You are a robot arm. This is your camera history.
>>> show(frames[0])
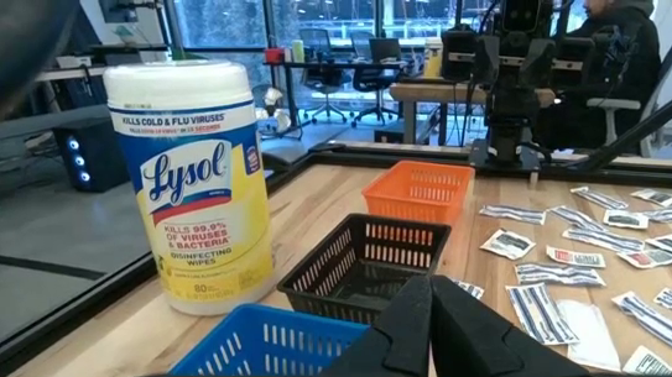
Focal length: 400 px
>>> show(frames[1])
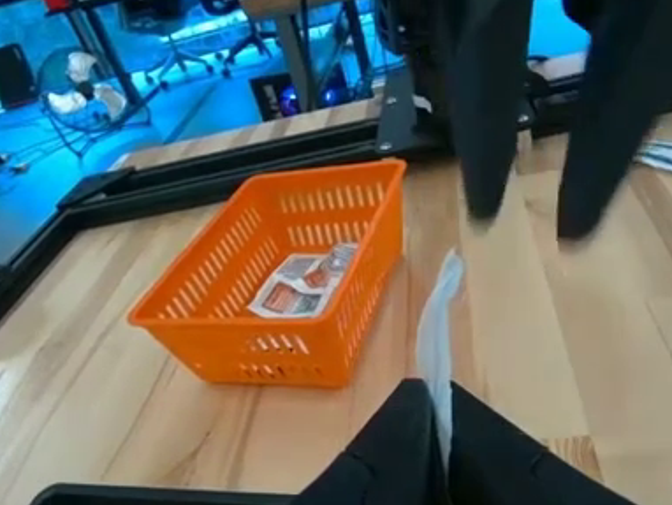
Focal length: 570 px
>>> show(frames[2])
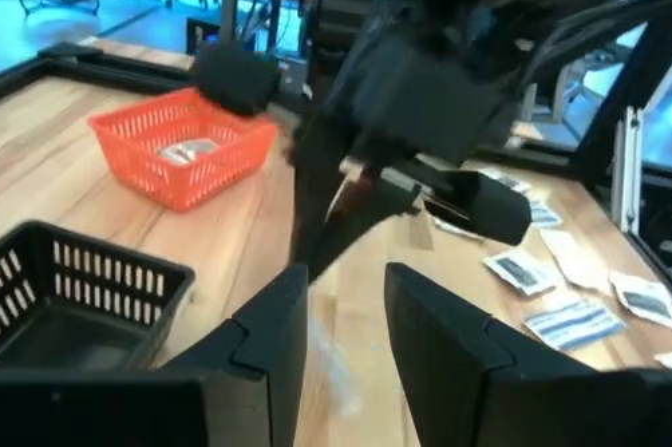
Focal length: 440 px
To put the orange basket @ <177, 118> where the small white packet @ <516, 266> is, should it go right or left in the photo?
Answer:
right
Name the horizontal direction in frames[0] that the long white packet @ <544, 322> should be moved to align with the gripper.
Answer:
left
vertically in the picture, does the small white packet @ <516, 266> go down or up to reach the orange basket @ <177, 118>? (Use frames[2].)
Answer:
up
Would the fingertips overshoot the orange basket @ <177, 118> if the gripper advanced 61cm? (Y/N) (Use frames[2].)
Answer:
Y.
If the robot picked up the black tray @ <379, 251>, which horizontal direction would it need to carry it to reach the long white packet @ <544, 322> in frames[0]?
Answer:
right
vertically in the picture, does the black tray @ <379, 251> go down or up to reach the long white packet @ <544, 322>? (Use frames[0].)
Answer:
down
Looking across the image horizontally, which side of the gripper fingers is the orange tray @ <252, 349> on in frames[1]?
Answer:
left
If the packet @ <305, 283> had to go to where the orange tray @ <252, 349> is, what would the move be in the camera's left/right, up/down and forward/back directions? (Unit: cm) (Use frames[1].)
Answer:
1.6 to the left; 3.6 down; 7.8 back
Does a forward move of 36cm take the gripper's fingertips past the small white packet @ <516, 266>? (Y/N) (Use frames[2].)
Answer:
Y.
